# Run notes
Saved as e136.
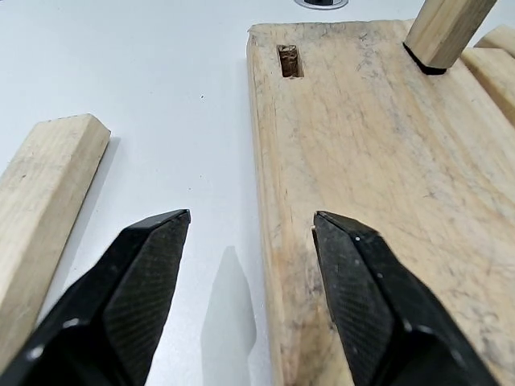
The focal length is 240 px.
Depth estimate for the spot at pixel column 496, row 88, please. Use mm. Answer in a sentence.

The spot at pixel column 496, row 88 sits about 160 mm away.

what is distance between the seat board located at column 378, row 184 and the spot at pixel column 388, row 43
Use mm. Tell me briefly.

I get 126 mm.

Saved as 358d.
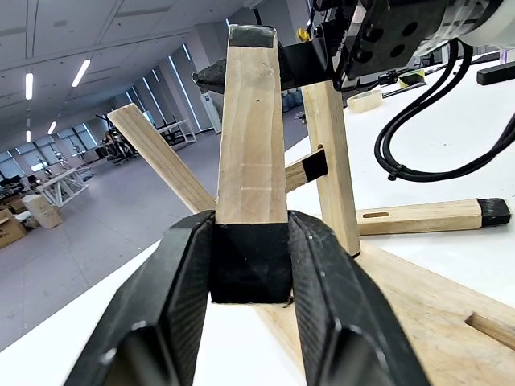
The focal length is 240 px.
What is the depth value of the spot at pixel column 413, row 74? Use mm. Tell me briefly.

890 mm from the camera.

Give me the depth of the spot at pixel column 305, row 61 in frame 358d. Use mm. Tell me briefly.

It's roughly 170 mm from the lens.

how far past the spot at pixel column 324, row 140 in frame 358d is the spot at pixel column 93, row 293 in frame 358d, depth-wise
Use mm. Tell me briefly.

181 mm more distance.

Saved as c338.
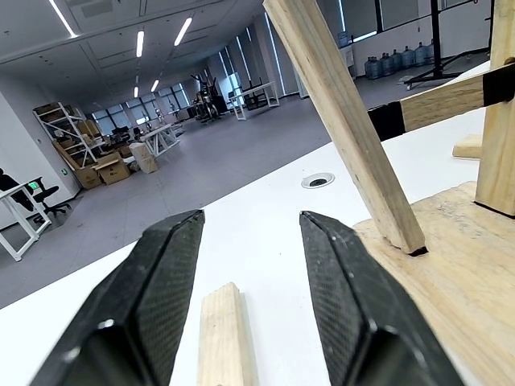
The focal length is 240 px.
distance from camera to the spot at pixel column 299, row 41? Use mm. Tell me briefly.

I'd estimate 151 mm.

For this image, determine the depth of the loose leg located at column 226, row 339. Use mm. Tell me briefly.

I'd say 195 mm.

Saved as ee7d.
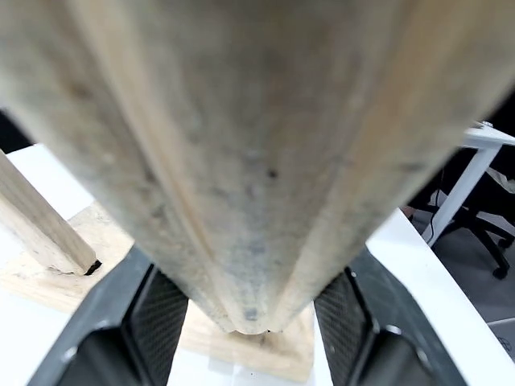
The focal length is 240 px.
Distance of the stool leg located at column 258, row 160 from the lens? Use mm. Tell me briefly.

Its depth is about 37 mm.

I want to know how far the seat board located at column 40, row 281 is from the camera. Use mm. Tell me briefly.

Approximately 185 mm.

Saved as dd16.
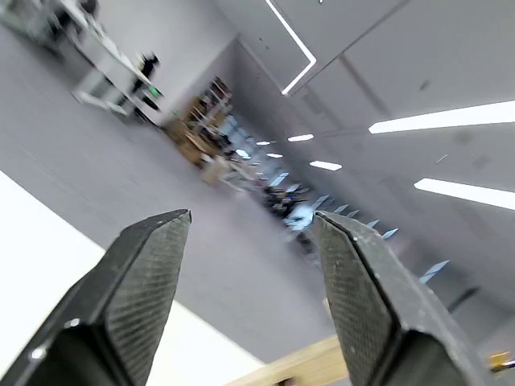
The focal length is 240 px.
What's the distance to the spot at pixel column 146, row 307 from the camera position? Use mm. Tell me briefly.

67 mm or so.

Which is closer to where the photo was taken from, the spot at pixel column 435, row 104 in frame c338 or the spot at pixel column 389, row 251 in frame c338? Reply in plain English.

Going with the spot at pixel column 435, row 104 in frame c338.

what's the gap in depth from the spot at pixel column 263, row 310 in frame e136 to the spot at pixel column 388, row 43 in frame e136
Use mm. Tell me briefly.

By about 60 mm.

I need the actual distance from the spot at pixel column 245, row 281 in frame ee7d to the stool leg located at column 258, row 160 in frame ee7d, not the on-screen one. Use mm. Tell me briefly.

Just about 37 mm.

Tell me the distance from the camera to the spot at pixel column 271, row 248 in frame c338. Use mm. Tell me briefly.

Roughly 311 mm from the viewpoint.

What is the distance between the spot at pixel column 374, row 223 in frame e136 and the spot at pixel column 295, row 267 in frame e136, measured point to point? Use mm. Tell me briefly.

About 40 mm, straight-line.

